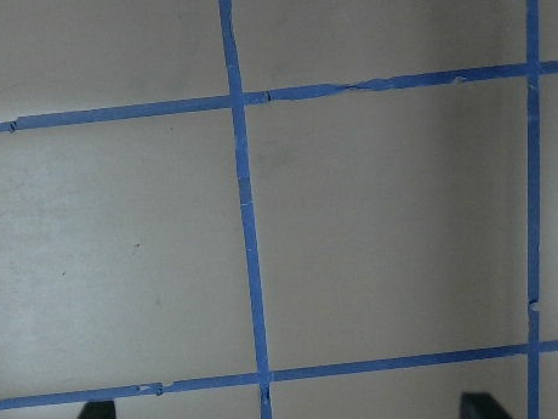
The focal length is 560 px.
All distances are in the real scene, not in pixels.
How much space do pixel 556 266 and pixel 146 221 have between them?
0.351m

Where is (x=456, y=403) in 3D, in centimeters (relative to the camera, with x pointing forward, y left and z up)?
(51.8, -15.9, -17.4)

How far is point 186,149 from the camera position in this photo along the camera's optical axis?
0.453m

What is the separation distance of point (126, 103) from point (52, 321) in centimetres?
19.5

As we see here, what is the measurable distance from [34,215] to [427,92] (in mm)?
334

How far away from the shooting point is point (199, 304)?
479 mm

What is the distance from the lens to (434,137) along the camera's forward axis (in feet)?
1.536

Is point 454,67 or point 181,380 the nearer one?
point 454,67

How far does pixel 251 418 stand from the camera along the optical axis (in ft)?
1.654

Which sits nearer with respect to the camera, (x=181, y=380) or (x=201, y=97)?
(x=201, y=97)

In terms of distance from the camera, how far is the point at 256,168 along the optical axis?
460mm

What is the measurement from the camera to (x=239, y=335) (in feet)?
1.601

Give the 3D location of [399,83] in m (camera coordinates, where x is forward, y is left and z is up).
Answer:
(0.457, -0.096, 0.101)

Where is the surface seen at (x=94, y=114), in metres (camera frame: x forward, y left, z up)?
(0.441, 0.147, 0.075)

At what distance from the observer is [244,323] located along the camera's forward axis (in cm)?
48.6

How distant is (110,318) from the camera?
47.5 centimetres

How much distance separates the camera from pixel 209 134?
0.452 metres

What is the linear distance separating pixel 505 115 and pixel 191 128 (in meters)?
0.255

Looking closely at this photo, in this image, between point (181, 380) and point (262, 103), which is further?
point (181, 380)

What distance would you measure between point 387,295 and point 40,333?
29.9cm

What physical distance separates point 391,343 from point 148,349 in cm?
21.1
